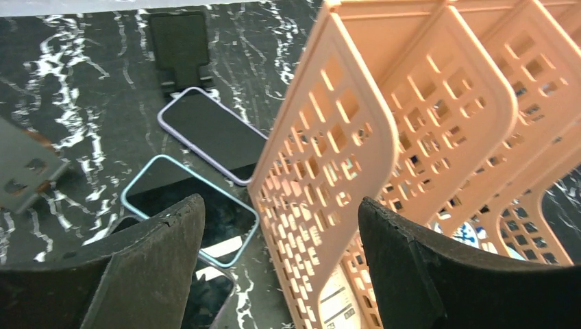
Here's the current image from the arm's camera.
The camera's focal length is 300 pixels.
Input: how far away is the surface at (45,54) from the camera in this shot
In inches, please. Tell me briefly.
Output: The depth of the surface at (45,54) is 15.4 in.
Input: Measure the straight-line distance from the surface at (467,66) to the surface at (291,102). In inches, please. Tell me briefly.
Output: Taking depth into account, the surface at (467,66) and the surface at (291,102) are 4.2 in apart.
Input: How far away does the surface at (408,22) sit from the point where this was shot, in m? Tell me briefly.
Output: The distance from the camera to the surface at (408,22) is 0.178 m.
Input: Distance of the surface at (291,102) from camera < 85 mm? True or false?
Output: False.
